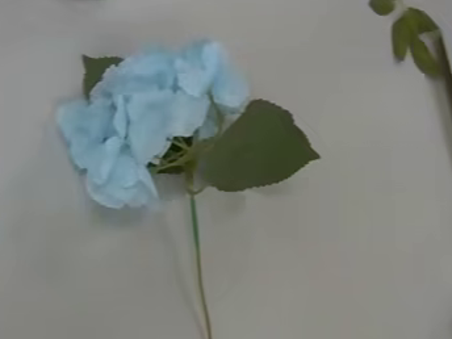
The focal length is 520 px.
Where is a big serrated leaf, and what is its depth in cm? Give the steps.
Location: (264, 143)
Endpoints: (208, 182), (293, 123)
Apparent span = sqrt((293 - 208)**2 + (182 - 123)**2) = 103 px
True span ~ 9.0 cm
Depth = focal length * true span / apparent span = 520 * 9.0 / 103 = 45.4 cm
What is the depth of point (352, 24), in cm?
60.5
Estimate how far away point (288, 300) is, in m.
0.51
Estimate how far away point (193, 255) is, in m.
0.44
